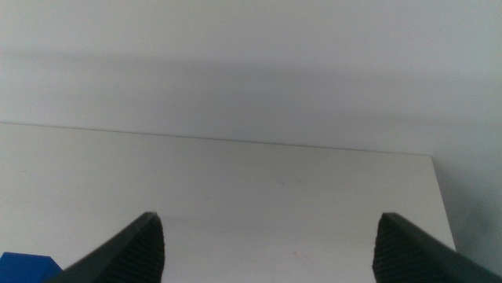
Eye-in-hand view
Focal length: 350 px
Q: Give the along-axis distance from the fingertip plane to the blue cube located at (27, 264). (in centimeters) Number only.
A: 19.3
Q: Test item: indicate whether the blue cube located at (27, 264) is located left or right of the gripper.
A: left
